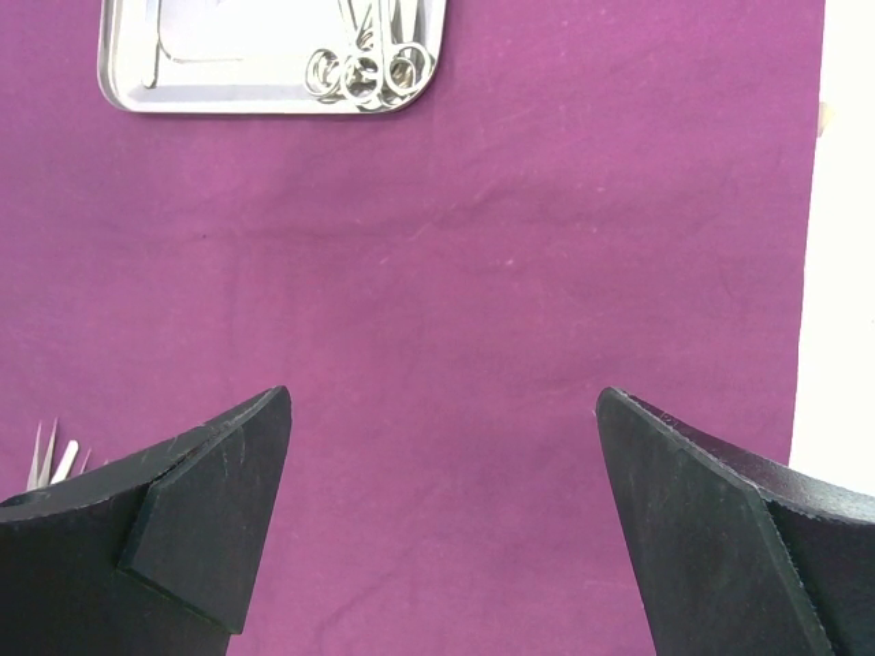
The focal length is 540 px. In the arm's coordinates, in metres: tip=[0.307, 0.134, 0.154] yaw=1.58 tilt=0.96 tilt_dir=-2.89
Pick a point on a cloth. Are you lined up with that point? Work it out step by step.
Cloth: pixel (576, 222)
Spot straight below the gripper: (534, 380)
Offset right in the picture: about 0.023 m
Offset up in the picture: about 0.080 m
Picture right, in the arm's axes = (cos(yaw), sin(yaw)) = (cos(1.58), sin(1.58)) = (-0.009, 1.000)
Picture up, in the arm's axes = (-sin(yaw), cos(yaw)) = (-1.000, -0.009)
Move = offset right * picture right + offset up * picture up = 0.023 * (-0.009, 1.000) + 0.080 * (-1.000, -0.009) = (-0.080, 0.022) m
New position = tip + move = (0.307, 0.134) + (-0.080, 0.022) = (0.227, 0.156) m
Distance to move = sqrt((-0.080)^2 + 0.022^2) = 0.083 m
Lined up (within 0.02 m)? 0.083 >= 0.02, so no
